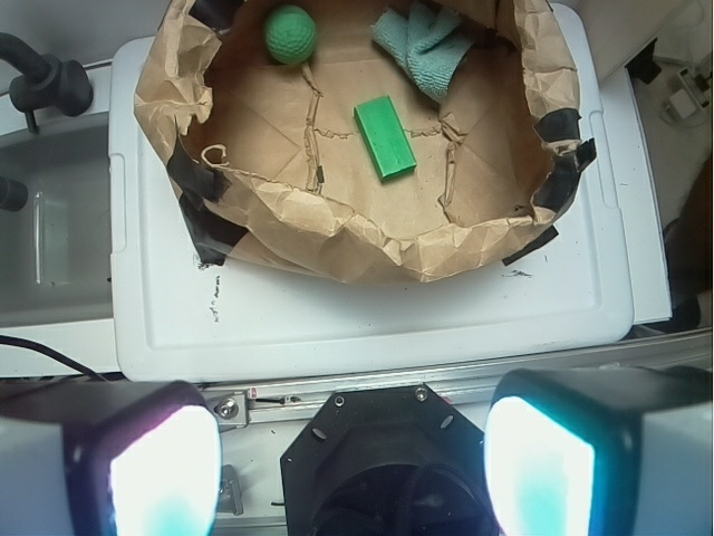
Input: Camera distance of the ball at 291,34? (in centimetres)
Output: 28 centimetres.
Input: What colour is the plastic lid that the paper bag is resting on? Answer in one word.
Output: White
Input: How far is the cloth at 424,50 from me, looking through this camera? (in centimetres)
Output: 28 centimetres.
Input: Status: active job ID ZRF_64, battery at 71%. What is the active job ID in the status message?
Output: The job ID is ZRF_64.
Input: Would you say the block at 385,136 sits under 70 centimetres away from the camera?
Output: Yes.
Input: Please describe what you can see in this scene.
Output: An open brown paper bag with black tape around its rim sits on a white plastic lid, holding a green textured ball, a green rectangular block and a teal cloth. To the left is a grey sink with a dark faucet. Two gripper fingers with brightly lit inner faces show at the bottom of the view.
